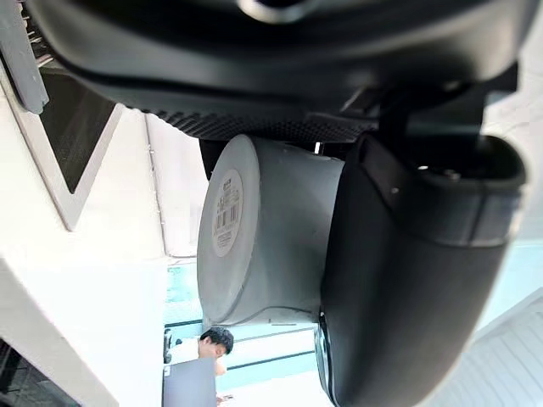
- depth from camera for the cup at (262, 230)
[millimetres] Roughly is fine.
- Around 69 millimeters.
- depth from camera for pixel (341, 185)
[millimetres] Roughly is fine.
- Around 64 millimeters.
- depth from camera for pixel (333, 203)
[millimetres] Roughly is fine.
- Around 80 millimeters.
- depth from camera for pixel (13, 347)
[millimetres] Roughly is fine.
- Around 192 millimeters.
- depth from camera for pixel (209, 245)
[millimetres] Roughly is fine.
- Around 96 millimeters.
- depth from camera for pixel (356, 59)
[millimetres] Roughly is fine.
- Around 43 millimeters.
